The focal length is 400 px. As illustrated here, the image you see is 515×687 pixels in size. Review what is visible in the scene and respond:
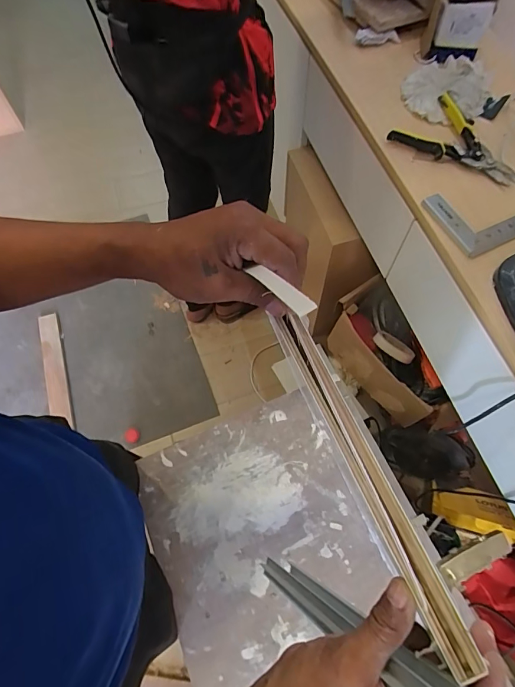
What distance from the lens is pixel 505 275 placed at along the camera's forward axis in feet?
2.042

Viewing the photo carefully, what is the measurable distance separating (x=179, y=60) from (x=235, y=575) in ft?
2.844

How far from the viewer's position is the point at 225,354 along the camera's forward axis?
1460mm

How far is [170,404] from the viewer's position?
1.403 m

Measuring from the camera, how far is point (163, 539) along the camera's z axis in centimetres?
70.1

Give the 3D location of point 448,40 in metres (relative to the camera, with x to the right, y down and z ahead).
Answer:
(0.393, -0.624, 0.811)

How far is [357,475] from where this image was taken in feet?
0.945

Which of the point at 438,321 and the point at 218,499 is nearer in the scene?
the point at 218,499

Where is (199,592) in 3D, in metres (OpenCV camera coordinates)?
(-0.096, 0.413, 0.669)

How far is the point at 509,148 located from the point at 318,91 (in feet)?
1.572

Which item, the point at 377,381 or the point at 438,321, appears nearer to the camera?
the point at 438,321

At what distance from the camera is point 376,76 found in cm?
83.8

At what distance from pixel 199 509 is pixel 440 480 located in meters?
0.834

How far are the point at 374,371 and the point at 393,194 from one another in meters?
0.436

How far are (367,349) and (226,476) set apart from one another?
1.646 feet

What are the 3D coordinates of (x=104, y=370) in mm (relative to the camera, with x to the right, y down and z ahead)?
(-543, 94, 1433)

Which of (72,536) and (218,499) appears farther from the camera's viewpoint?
(218,499)

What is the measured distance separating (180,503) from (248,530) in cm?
13.0

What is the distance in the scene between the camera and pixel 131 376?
1.436 metres

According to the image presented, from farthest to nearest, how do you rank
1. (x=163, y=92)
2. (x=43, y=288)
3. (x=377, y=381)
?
(x=377, y=381) > (x=163, y=92) > (x=43, y=288)

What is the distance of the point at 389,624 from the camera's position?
254 mm

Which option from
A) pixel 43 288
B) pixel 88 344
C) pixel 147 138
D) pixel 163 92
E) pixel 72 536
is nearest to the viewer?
pixel 72 536

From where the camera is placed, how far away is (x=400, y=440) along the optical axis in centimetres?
122.3
